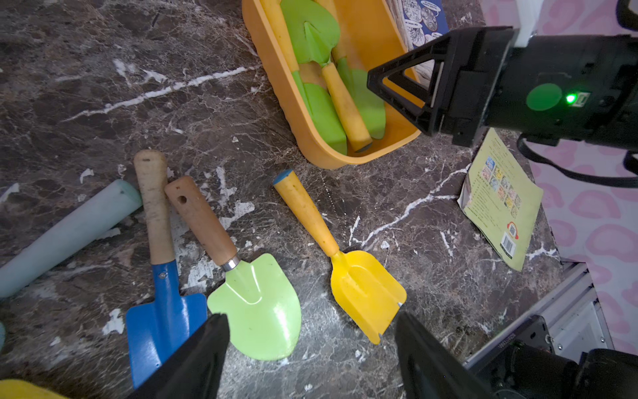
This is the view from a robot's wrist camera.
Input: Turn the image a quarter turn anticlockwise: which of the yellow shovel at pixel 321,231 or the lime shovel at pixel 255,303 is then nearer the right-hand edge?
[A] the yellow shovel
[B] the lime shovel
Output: [B]
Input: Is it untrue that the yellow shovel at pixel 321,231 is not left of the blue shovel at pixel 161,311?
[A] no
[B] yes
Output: [A]
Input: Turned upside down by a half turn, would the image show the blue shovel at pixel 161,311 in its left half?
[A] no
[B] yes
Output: [A]
